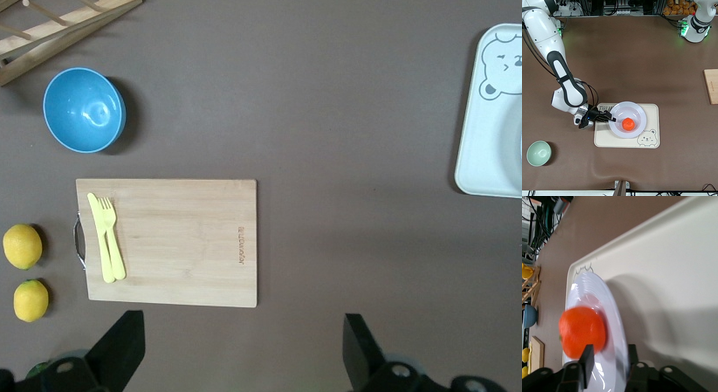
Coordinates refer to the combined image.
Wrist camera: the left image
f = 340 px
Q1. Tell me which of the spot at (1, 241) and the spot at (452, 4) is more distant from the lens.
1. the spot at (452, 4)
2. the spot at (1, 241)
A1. 2

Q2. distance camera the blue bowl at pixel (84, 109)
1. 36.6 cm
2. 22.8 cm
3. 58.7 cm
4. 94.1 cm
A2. 3

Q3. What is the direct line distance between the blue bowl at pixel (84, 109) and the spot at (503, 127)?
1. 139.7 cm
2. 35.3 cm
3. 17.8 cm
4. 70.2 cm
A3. 4

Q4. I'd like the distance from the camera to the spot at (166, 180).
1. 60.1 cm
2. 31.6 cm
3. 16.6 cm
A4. 1

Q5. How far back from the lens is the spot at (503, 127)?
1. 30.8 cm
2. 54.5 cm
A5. 2

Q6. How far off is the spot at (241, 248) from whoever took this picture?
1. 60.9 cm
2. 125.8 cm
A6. 1

